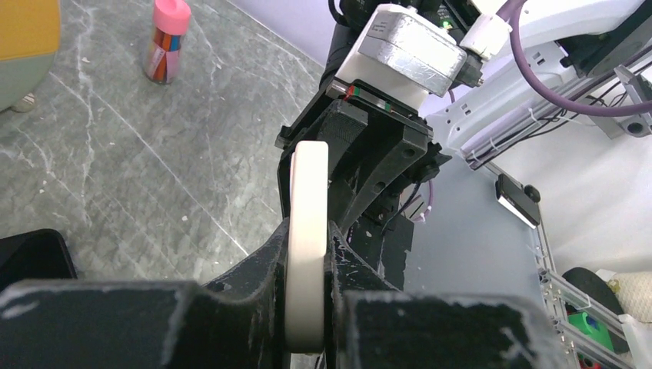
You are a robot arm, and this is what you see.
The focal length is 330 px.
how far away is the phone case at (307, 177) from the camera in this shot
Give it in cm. 11.3
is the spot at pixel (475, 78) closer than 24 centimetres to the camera yes
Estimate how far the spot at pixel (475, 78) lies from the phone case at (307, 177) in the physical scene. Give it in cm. 10.9
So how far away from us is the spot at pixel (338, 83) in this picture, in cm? 20.1
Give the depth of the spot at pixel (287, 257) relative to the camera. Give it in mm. 100
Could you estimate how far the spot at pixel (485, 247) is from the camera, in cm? 71.6
